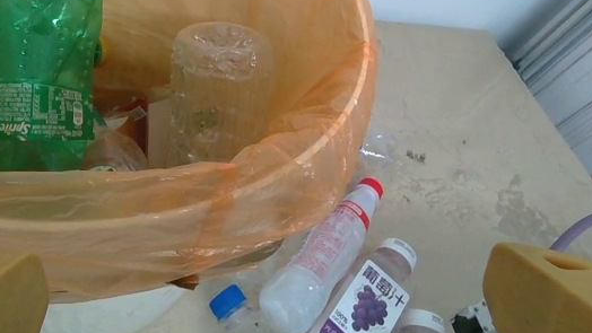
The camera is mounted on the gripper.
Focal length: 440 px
(1) If you had to move the green bottle seen at 42,64 by hand to line it up with the gripper, which sideways direction in the image would you move it?
Solution: Right
(2) Which sideways direction, as seen in the image, moves the gripper toward the grape bottle seen at 366,306?
Solution: Right
(3) For the green bottle seen at 42,64 to reach the grape bottle seen at 366,306, which vertical direction in the image does it need to move?
Solution: Down
(4) Taking the grape bottle seen at 366,306 as the reference, is the green bottle seen at 42,64 farther or closer from the camera's point of view?
Solution: Closer
